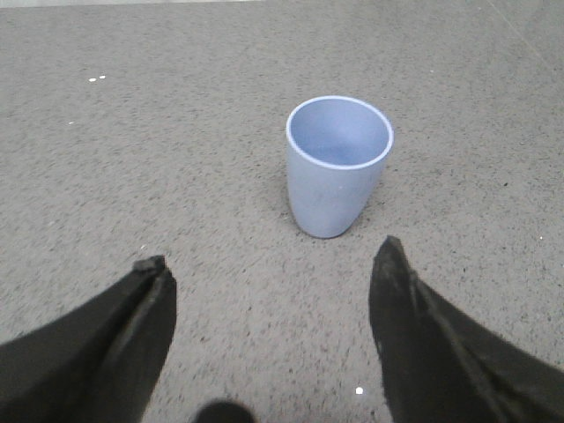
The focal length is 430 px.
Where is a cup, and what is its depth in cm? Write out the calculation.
Position in the image: (339, 137)
Edge pixels: (340, 96), (340, 233)
Apparent size = 233 − 96 = 137 px
True size ≈ 11.6 cm
Distance = focal length × true size / apparent size = 430 × 11.6 / 137 = 36.4 cm
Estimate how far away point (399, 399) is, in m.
0.096
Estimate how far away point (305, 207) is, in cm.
34.6
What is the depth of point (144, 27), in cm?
59.7
